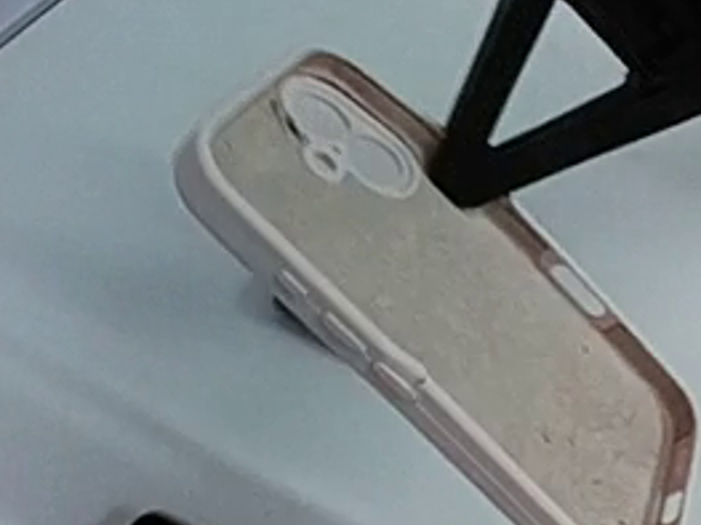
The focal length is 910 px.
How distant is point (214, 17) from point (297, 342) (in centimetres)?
29.4

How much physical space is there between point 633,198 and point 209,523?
1.003 feet

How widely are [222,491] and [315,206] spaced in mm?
239

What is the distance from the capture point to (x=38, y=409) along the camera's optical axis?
0.43 m

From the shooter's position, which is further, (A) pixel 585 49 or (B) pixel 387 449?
(A) pixel 585 49

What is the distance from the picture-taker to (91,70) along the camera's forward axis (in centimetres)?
59.5

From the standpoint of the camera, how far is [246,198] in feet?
0.61

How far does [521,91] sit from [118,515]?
14.47 inches

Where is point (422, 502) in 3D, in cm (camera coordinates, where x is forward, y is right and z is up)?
(40.0, 3.2, -10.8)

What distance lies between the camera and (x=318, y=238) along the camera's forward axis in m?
0.19

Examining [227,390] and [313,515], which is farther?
[227,390]

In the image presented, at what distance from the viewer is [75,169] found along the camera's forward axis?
0.53 m

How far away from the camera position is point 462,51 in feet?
2.02

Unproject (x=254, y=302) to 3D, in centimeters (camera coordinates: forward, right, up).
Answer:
(47.0, -5.0, -2.1)

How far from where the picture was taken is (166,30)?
2.049 feet

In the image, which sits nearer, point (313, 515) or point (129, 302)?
point (313, 515)

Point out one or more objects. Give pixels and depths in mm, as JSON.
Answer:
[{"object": "case", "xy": [438, 305], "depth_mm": 211}]

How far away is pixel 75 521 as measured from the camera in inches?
15.32
